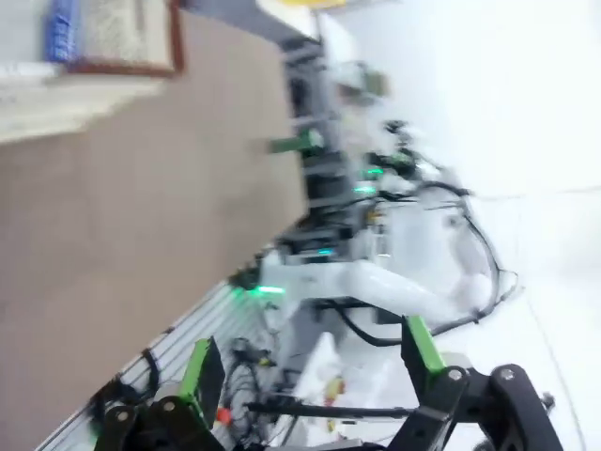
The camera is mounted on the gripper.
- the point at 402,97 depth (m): 4.100
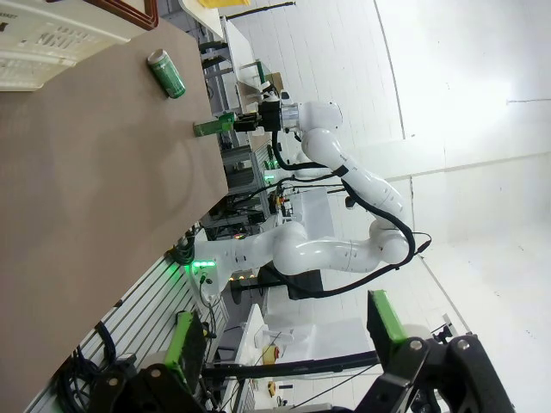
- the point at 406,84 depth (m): 4.086
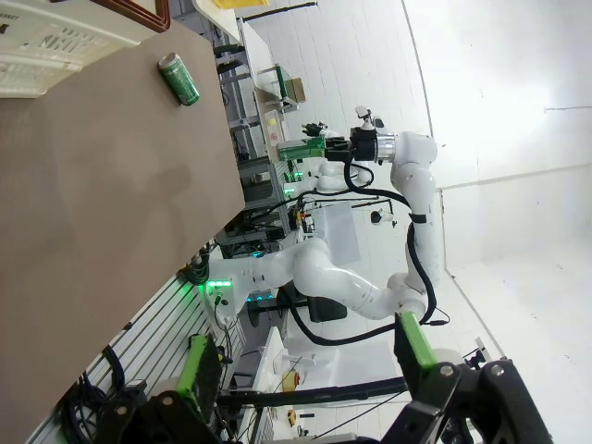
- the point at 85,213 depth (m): 0.406
